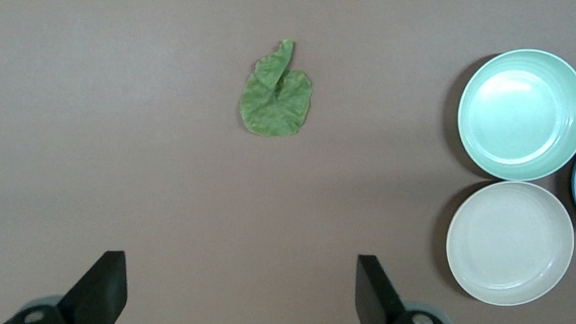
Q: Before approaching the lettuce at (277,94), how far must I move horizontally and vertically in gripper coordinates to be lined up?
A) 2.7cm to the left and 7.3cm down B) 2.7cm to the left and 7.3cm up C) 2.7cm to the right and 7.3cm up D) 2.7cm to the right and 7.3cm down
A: C
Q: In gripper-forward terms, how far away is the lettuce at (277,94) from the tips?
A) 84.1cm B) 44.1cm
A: B
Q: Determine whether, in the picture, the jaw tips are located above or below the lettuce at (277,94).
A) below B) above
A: A
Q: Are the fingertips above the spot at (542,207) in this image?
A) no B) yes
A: A
